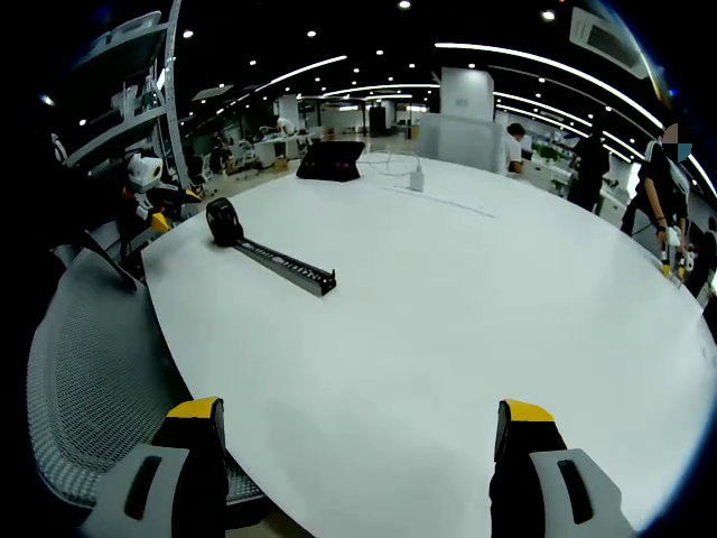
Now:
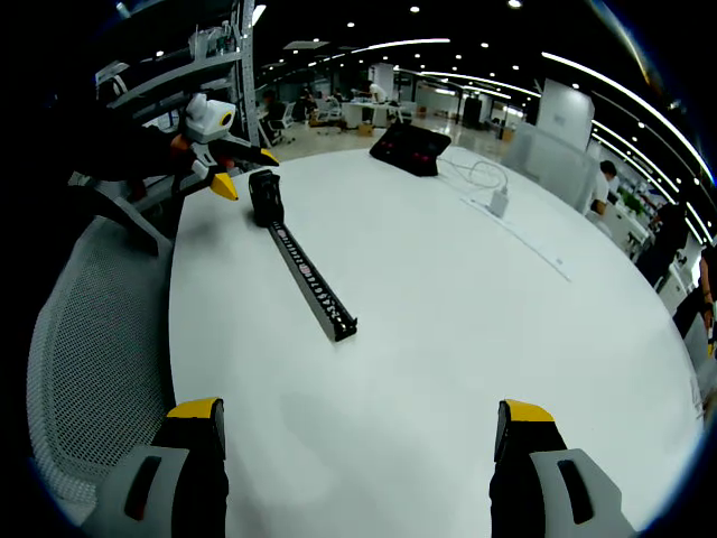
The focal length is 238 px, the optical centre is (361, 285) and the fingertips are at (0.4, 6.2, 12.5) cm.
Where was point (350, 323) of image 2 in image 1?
[329, 277]
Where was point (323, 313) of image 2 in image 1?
[305, 279]
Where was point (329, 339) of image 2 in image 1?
[316, 295]
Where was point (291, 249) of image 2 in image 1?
[260, 251]
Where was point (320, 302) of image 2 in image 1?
[300, 273]
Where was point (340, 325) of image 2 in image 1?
[321, 281]
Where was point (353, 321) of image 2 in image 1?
[331, 275]
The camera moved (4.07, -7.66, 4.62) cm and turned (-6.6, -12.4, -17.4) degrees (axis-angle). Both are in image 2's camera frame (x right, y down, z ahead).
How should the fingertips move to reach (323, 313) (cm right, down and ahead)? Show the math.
In image 1: (305, 279)
Lens distortion: small
Without the rotation = (305, 279) rotated by (6.6, 12.4, 17.4) degrees = (365, 244)
Parallax in y = 244 − 313 = -69 px
Pixels from centre = 244 − 285 = -41 px
Depth = (focal length × move down − pixels from centre × move ahead) ÷ parallax = (238 × (-7.66) − (-41) × 4.62) ÷ (-69) = (-1823.08 − (-189.42)) ÷ (-69) = -1633.66 ÷ (-69) = 23.7 cm
Right of the camera = (x − centre x) × depth ÷ focal length = (323 − 361) × 23.7 ÷ 238 = -3.8 cm
Down from the camera = (y − centre y) × depth ÷ focal length = (313 − 285) × 23.7 ÷ 238 = 2.8 cm
From the fingertips = (right, down, depth) − fingertips = (-3.8, 2.8, 23.7) − (0.4, 6.2, 12.5) = (-4.2, -3.4, 11.2) cm
Is that point where the fingertips would close? no
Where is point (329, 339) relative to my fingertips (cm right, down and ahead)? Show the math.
In image 1: (316, 295)
Lens distortion: small
Without the rotation = (316, 295) rotated by (6.6, 12.4, 17.4) degrees = (370, 262)
Parallax in y = 262 − 339 = -77 px
Pixels from centre = 262 − 285 = -23 px
Depth = (focal length × move down − pixels from centre × move ahead) ÷ parallax = (238 × (-7.66) − (-23) × 4.62) ÷ (-77) = (-1823.08 − (-106.26)) ÷ (-77) = -1716.82 ÷ (-77) = 22.3 cm
Right of the camera = (x − centre x) × depth ÷ focal length = (329 − 361) × 22.3 ÷ 238 = -3.0 cm
Down from the camera = (y − centre y) × depth ÷ focal length = (339 − 285) × 22.3 ÷ 238 = 5.1 cm
From the fingertips = (right, down, depth) − fingertips = (-3.0, 5.1, 22.3) − (0.4, 6.2, 12.5) = (-3.4, -1.1, 9.8) cm
Is that point where the fingertips would close? no
